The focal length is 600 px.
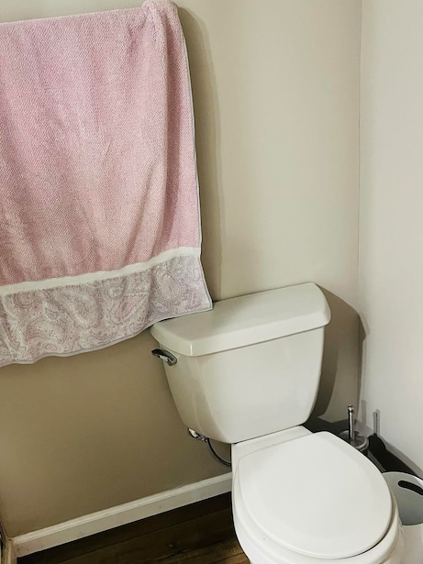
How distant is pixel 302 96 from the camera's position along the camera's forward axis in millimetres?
1640

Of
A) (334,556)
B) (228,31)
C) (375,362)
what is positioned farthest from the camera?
(375,362)

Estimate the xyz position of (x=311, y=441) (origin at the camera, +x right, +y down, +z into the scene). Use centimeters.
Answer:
(27, 44, 163)

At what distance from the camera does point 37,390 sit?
169 centimetres

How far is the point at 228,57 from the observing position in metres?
1.55

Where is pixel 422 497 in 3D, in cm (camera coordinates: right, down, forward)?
(61, 62, 170)

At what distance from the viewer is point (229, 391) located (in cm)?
165

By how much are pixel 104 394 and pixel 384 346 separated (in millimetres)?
853

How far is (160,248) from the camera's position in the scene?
5.30 feet

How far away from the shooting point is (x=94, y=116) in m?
1.44

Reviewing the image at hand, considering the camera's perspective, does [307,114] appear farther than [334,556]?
Yes

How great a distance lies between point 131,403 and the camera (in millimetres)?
1806

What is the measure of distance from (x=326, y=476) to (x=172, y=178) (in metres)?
0.86

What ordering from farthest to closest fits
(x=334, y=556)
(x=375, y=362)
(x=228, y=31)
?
(x=375, y=362), (x=228, y=31), (x=334, y=556)

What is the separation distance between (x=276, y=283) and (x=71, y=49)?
862 millimetres

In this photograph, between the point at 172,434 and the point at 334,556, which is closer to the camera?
the point at 334,556

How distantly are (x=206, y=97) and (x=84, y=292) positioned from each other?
60 cm

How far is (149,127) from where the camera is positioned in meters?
1.47

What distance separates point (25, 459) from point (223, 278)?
0.79m

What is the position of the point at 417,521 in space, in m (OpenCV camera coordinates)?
(0.59, 0.69, 1.71)

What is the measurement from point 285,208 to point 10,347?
0.85 m

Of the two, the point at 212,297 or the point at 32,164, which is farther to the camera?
the point at 212,297

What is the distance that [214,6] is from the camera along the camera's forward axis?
1500 millimetres
